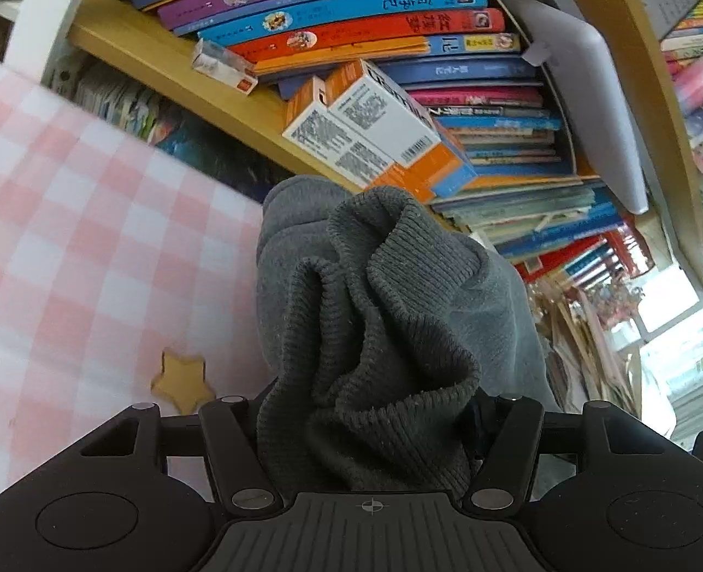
Give an estimate of the distance between the pink checked tablecloth located at (57,210) and the grey sweatshirt located at (373,297). Use centimeters. Reply in plain English.
=> Straight-line distance, the pink checked tablecloth located at (57,210) to the grey sweatshirt located at (373,297): 17.9 centimeters.
What's the depth of the pink checked tablecloth located at (57,210) in this frame? Use centimeters. Use a full sentence.
=> Along the camera's viewing axis, the pink checked tablecloth located at (57,210) is 17.0 centimeters out.
i need the depth for the grey sweatshirt located at (373,297)
Use centimeters. Use a full sentence.
=> The distance between the camera and the grey sweatshirt located at (373,297) comes out to 10.1 centimeters.
Compute the norm of the vector from the spot at (367,177) to the spot at (377,315). Use centimeters. Use a full sentence.
=> The real-world distance between the spot at (367,177) and the spot at (377,315) is approximately 24.4 centimeters.
How far away from the viewer does the spot at (113,212) sit? Use centimeters. Use a full sentence.
=> From the lens, the spot at (113,212) is about 19.7 centimeters away.
I need to know if the spot at (367,177) is closer than 73 centimeters to the camera.
=> Yes
Less than 10 centimeters between the lens and the spot at (145,61)?
=> No
Is the spot at (377,315) or is the spot at (67,57) the farther one from the camera? Use a full sentence.
=> As for the spot at (377,315) and the spot at (67,57), the farther away is the spot at (67,57).
